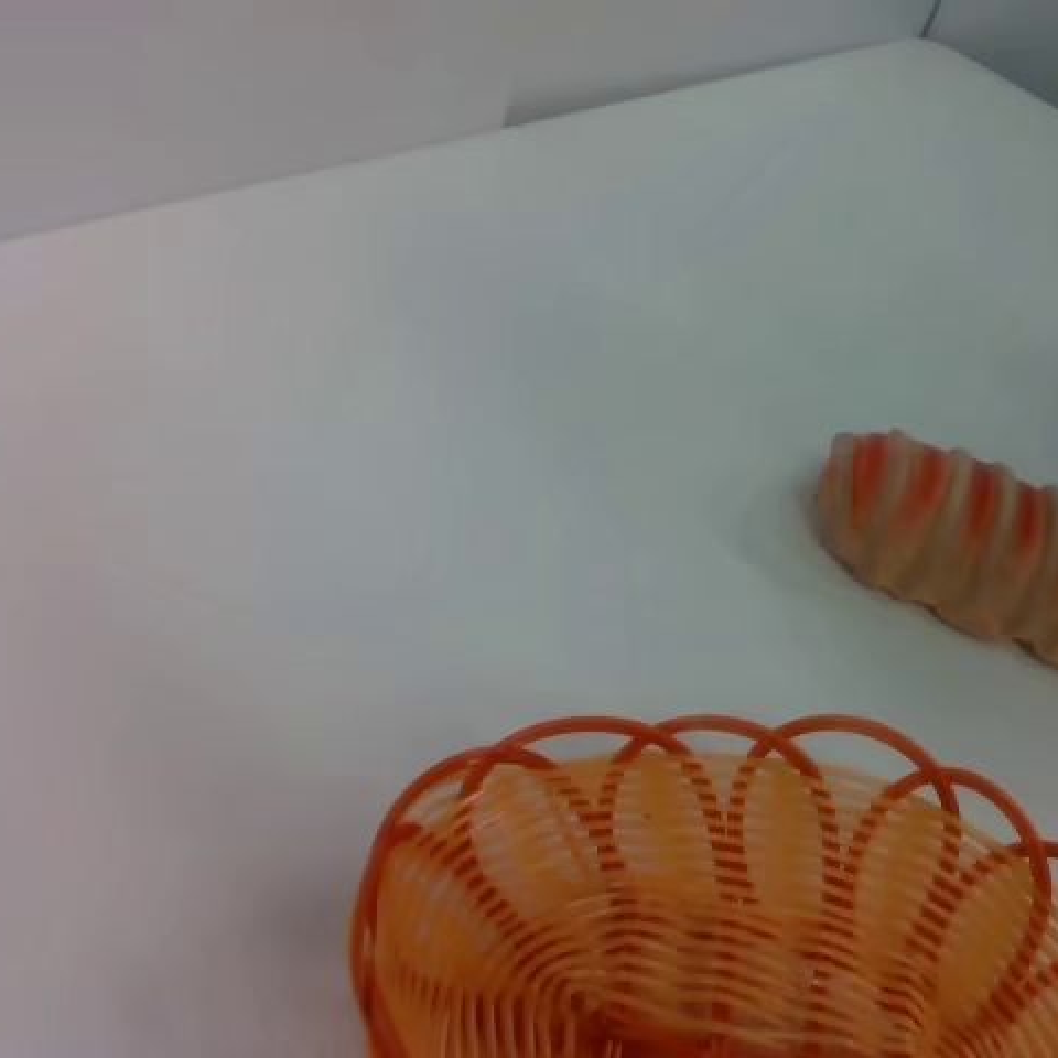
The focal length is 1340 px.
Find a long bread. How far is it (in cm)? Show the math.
Position in the image: (1030, 560)
Edge pixels: (996, 643), (1055, 488)
Size in the image = sqrt((1055 - 996)^2 + (643 - 488)^2) = 166 px
Actual size: about 5.5 cm
Distance from the camera = focal length * actual size / size in the image = 1340 * 5.5 / 166 = 44.4 cm
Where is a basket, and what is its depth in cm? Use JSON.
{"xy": [787, 907], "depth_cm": 31.5}
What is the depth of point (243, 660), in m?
0.34
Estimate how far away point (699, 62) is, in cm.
68.4
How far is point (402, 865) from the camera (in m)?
0.28
